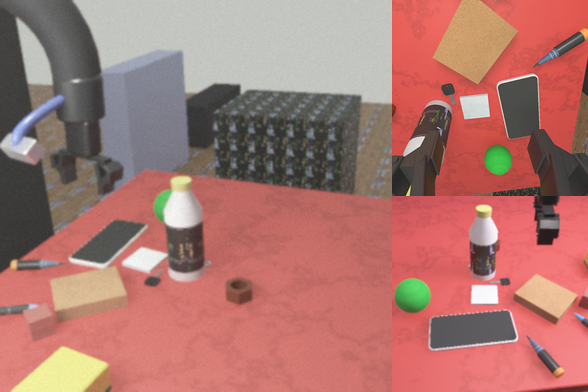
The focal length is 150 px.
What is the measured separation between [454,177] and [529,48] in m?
0.425

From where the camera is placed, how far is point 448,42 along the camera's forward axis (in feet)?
0.687

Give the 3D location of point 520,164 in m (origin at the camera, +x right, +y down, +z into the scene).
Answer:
(0.087, 0.191, 0.431)

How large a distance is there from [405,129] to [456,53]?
0.750 ft

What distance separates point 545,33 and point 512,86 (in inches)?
3.90

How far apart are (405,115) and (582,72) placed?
35.9cm

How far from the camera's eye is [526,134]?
351 millimetres

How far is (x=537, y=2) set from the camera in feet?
0.701

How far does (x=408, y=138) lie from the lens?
1.122ft

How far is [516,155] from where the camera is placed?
15.99 inches

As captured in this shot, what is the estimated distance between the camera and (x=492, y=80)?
27.5 cm

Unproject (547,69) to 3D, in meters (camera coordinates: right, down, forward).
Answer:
(0.101, -0.051, 0.272)

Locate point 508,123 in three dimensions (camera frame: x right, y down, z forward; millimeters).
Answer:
(40, 56, 327)

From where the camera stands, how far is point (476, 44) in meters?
0.215

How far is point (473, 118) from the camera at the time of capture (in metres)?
0.314

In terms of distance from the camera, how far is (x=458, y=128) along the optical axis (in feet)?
1.101
